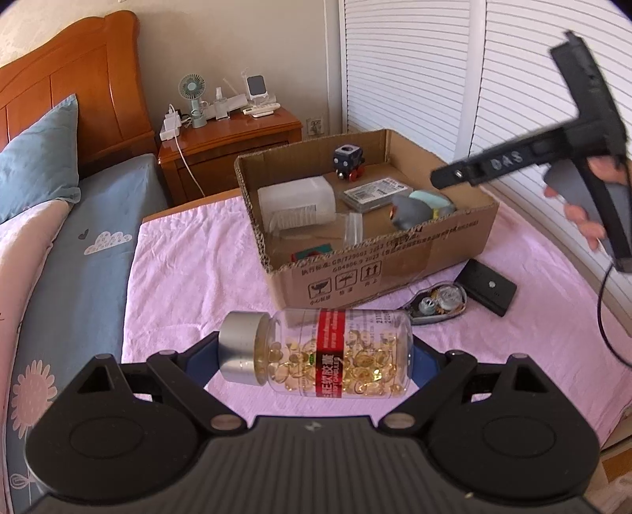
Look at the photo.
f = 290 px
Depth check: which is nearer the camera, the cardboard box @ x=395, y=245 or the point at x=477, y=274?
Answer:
The cardboard box @ x=395, y=245
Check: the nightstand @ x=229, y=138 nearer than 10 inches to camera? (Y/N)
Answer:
N
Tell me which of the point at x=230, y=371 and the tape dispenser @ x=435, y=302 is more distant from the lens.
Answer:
The tape dispenser @ x=435, y=302
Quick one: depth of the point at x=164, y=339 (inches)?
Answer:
Roughly 10.3 inches
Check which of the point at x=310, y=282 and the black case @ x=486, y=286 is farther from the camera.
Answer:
The black case @ x=486, y=286
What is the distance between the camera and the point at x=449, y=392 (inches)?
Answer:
Roughly 2.7 inches
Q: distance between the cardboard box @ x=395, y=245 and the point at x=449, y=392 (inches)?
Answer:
Roughly 7.1 inches
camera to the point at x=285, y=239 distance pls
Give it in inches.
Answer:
Roughly 12.9 inches
